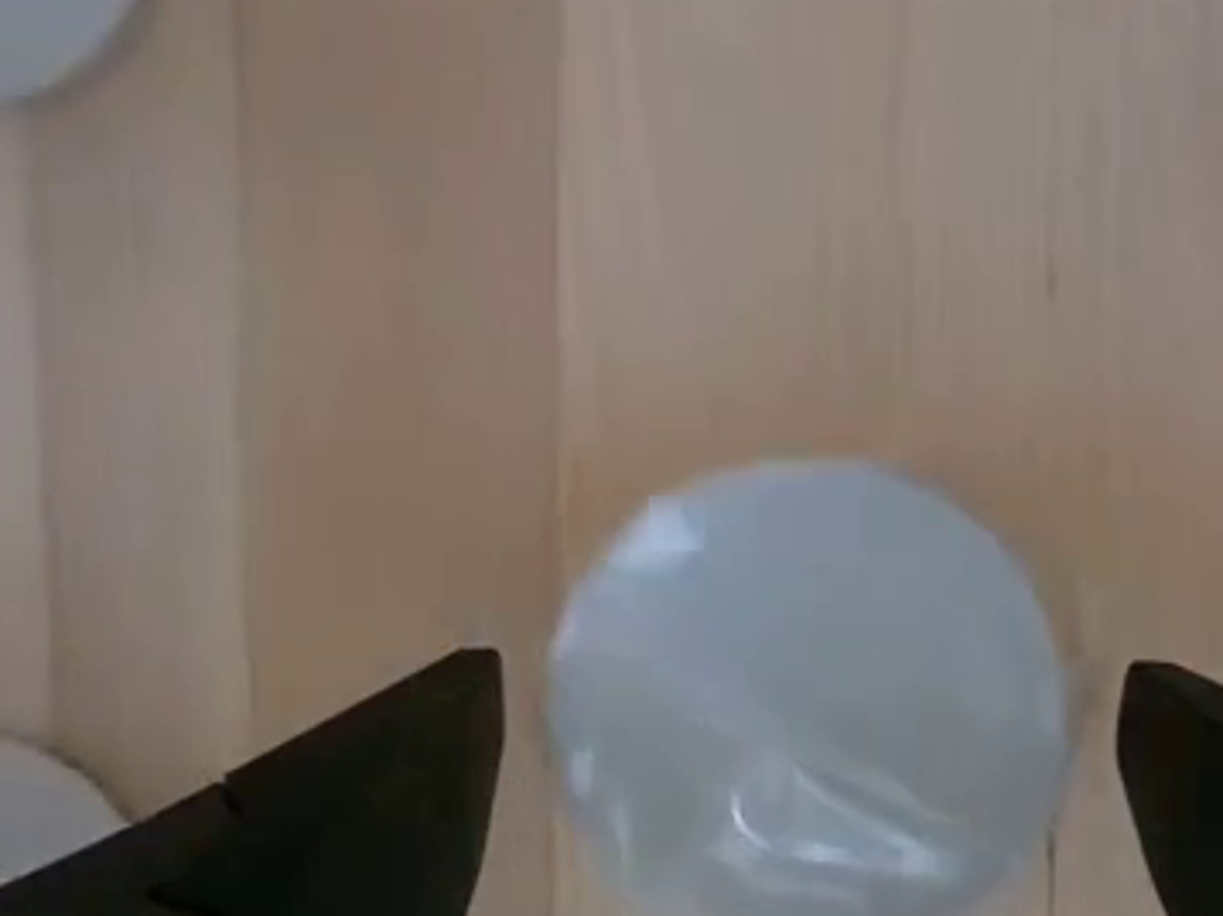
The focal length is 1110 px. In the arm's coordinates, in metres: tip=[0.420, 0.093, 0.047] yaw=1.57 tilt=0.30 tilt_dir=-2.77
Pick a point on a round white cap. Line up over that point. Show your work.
Round white cap: pixel (804, 709)
Spot straight below the gripper: (816, 713)
Error right in the image ≈ -0.001 m
Error up in the image ≈ 0.005 m
Image right, in the arm's axes = (cos(yaw), sin(yaw)) = (cos(1.57), sin(1.57)) = (0.001, 1.000)
Image up, in the arm's axes = (-sin(yaw), cos(yaw)) = (-1.000, 0.001)
Move = error right × image right + error up × image up = -0.001 × (0.001, 1.000) + 0.005 × (-1.000, 0.001) = (-0.005, -0.001) m
Target = tip + move = (0.420, 0.093) + (-0.005, -0.001) = (0.415, 0.092) m
Distance to move = √((-0.005)² + (-0.001)²) = 0.005 m
Lined up before moving (within 0.02 m)? 0.005 < 0.02, so yes
